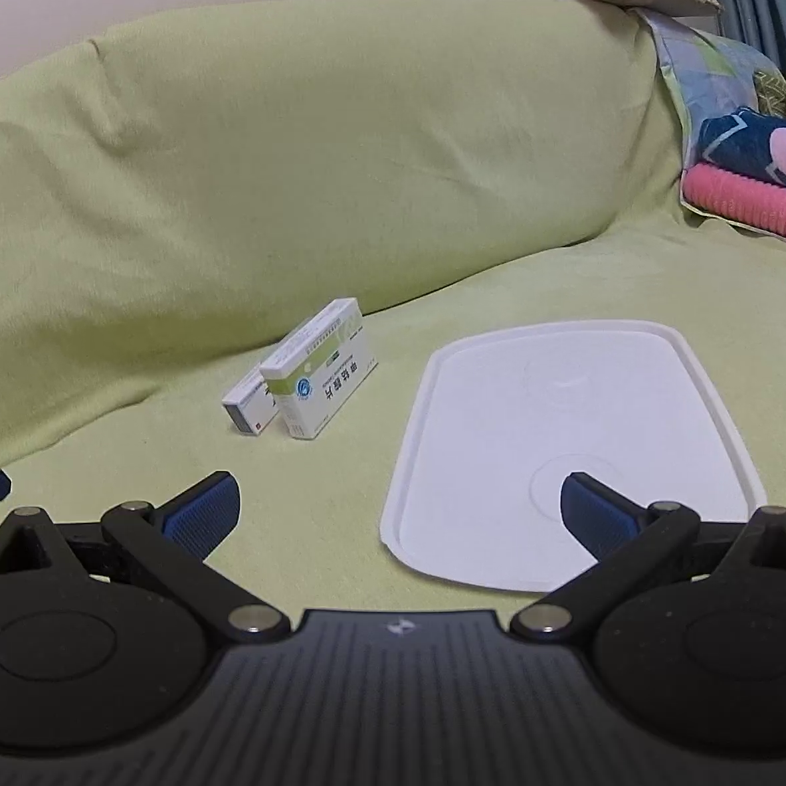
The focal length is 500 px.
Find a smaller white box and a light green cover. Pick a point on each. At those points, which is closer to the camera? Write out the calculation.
Smaller white box: pixel (246, 406), depth ~ 42.8 cm
Light green cover: pixel (292, 183), depth ~ 55.5 cm
Compare the depths: 42.8 < 55.5
Closer: smaller white box
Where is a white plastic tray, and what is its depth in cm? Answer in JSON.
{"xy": [736, 454], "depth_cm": 25.5}
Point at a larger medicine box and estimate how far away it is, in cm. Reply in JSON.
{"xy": [322, 379], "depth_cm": 41.7}
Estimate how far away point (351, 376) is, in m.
0.46
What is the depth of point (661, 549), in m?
0.07
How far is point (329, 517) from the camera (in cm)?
31.6
